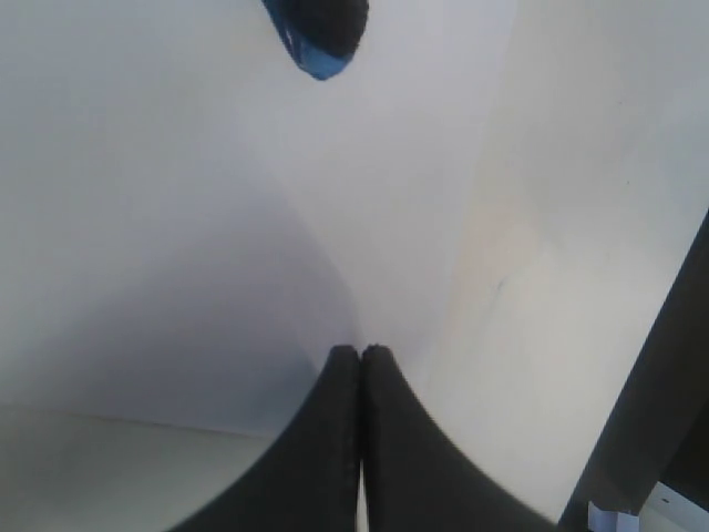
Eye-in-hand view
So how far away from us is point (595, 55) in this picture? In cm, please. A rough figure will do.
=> 20 cm
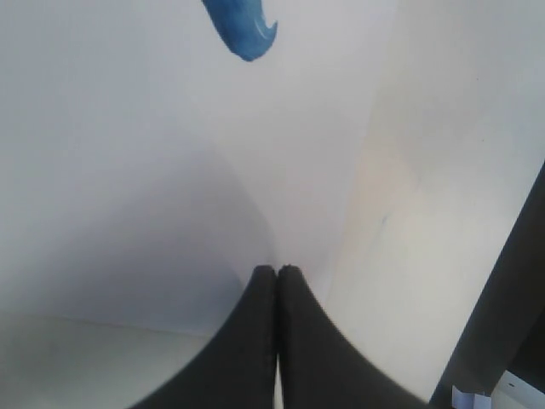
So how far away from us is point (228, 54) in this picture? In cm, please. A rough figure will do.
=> 12 cm
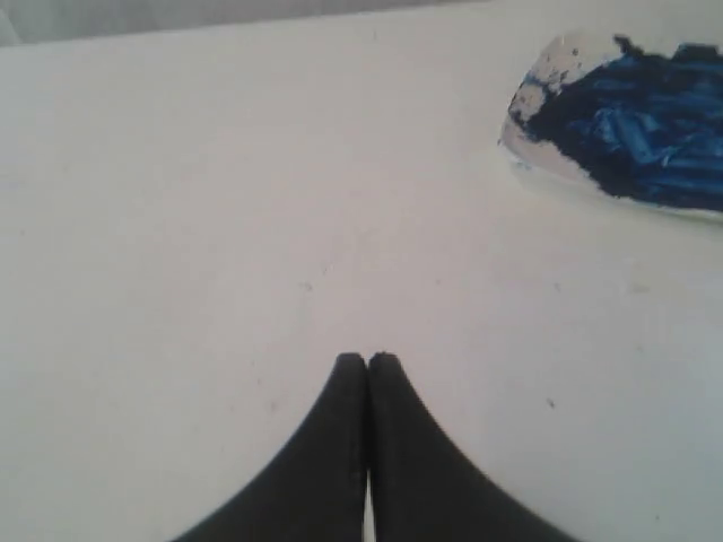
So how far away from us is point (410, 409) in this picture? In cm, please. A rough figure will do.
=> 9 cm
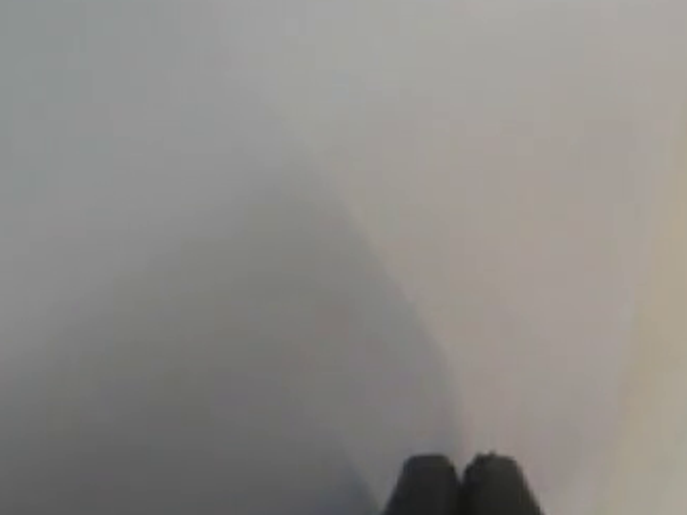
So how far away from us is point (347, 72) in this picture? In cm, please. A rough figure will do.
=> 12 cm
